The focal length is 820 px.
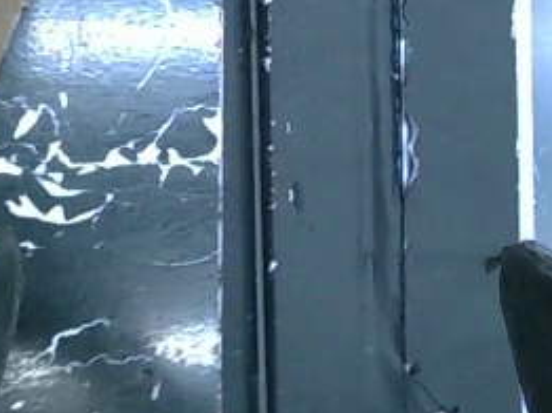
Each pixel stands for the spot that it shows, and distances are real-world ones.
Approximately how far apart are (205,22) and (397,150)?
0.101 m

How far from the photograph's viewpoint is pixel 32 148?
0.319 meters

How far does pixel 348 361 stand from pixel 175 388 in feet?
0.249

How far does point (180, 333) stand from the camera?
13.51 inches

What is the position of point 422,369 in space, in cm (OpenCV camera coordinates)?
(6.5, 7.3, 37.3)

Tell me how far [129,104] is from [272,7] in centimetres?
7.3

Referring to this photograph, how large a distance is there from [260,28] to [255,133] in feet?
0.146

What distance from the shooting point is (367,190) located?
0.360 m

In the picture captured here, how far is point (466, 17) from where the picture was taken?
367mm

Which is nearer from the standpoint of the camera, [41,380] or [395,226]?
[41,380]

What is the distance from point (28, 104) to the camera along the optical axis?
31.8cm

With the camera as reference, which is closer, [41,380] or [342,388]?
[41,380]

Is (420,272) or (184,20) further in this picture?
(420,272)

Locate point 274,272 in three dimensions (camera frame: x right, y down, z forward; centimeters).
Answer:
(0.0, 2.8, 35.1)

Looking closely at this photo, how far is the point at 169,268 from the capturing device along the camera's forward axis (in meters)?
0.340

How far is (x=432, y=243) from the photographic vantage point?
0.370 m

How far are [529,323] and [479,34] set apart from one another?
0.263 meters

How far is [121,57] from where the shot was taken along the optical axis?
327 mm

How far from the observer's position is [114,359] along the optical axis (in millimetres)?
336

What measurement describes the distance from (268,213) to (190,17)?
0.289 ft

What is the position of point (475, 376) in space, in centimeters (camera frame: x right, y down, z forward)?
(9.1, 7.7, 38.2)
